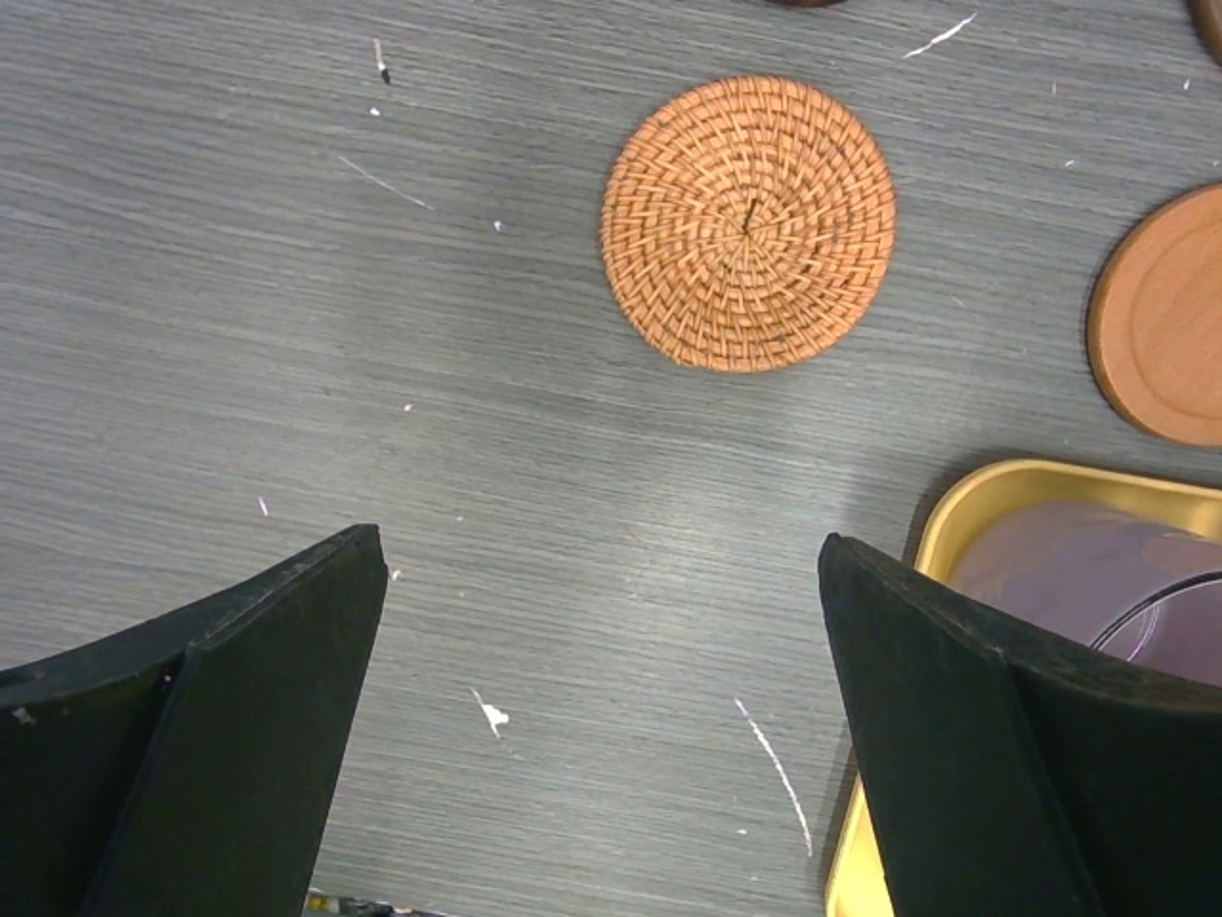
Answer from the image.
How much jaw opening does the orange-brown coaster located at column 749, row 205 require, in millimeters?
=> roughly 98 millimeters
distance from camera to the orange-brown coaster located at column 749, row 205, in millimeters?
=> roughly 251 millimeters
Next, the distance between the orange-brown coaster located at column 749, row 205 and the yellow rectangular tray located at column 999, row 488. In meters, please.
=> roughly 0.133 meters
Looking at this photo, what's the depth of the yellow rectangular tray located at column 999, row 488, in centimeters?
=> roughly 26.4 centimeters
